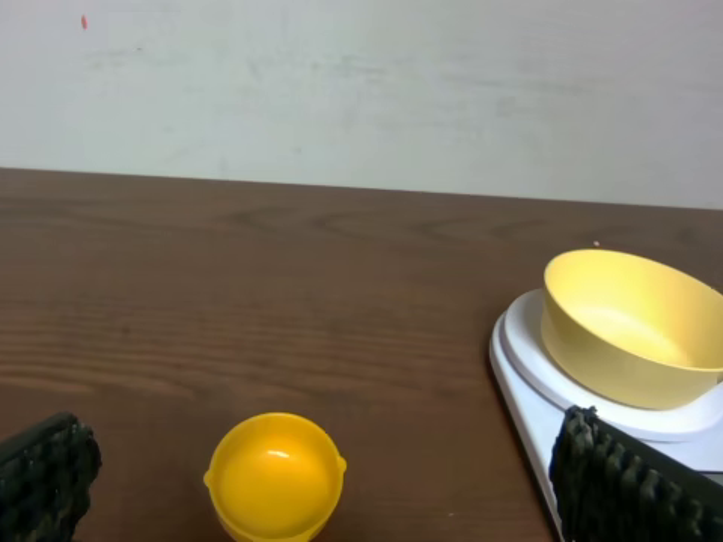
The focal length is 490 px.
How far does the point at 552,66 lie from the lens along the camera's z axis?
58.1 centimetres

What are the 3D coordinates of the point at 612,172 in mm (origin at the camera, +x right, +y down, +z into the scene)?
(331, -131, 667)

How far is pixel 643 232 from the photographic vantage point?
596 millimetres

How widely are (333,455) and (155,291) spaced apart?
8.92 inches

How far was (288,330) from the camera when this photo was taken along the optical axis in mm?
371

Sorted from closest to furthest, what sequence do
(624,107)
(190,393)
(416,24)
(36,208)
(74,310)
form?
(190,393) < (74,310) < (36,208) < (416,24) < (624,107)

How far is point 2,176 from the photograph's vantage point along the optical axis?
54.1 centimetres

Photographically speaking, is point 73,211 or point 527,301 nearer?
point 527,301

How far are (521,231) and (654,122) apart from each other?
24.6 cm

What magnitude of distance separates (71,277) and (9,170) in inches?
10.65

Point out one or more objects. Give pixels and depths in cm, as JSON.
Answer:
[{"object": "white scale", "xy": [529, 362], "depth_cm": 32.4}, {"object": "pale yellow-green bowl", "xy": [645, 327], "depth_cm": 35.4}, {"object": "small yellow scoop", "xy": [276, 478], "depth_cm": 25.9}]

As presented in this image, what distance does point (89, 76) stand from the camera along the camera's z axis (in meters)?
0.513

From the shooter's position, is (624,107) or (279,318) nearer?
(279,318)

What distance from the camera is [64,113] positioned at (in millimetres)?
530

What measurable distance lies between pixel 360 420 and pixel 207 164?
1.325ft

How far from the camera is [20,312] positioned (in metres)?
0.352

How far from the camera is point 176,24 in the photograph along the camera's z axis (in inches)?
19.70

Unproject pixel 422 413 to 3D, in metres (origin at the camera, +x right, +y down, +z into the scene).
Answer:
(0.039, 0.092, 0.317)
